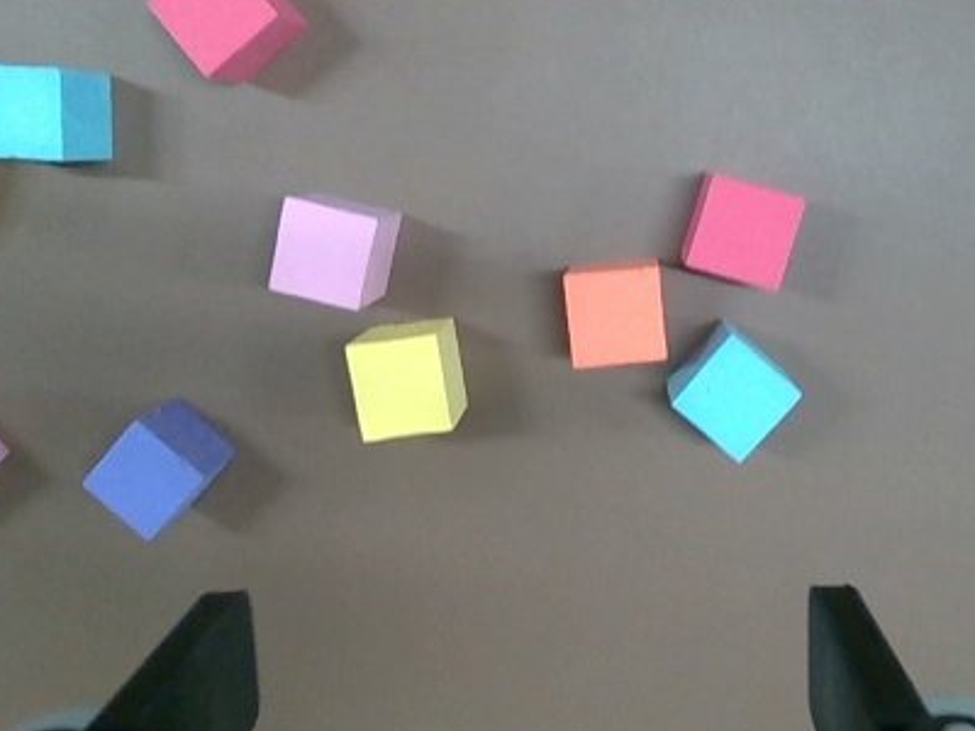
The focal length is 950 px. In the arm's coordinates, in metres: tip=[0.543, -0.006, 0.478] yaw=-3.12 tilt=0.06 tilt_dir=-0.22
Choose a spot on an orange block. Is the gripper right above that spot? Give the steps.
Orange block: at (615, 303)
Where the gripper would land: (612, 289)
Offset right in the image ≈ 0.002 m
Offset up in the image ≈ -0.009 m
Image right, in the arm's axes = (cos(yaw), sin(yaw)) = (cos(-3.12), sin(-3.12)) = (-1.000, -0.022)
Image up, in the arm's axes = (-sin(yaw), cos(yaw)) = (0.022, -1.000)
Move = offset right × image right + offset up × image up = 0.002 × (-1.000, -0.022) + (-0.009) × (0.022, -1.000) = (-0.002, 0.009) m
New position = tip + move = (0.543, -0.006) + (-0.002, 0.009) = (0.541, 0.003) m
Length of the move = √((-0.002)² + 0.009²) = 0.009 m
Lined up (within 0.02 m)? 0.009 < 0.02, so yes
